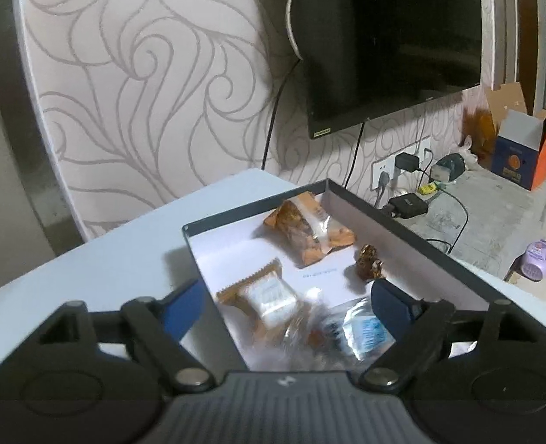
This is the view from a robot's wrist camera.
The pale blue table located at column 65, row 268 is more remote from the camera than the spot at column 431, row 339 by 27 cm.
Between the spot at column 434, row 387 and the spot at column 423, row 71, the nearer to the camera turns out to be the spot at column 434, row 387.
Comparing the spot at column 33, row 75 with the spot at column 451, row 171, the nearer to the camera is the spot at column 33, row 75.
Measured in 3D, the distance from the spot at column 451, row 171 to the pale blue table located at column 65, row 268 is 123 cm.
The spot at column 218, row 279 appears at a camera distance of 30 cm.
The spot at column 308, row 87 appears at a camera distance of 56 cm.
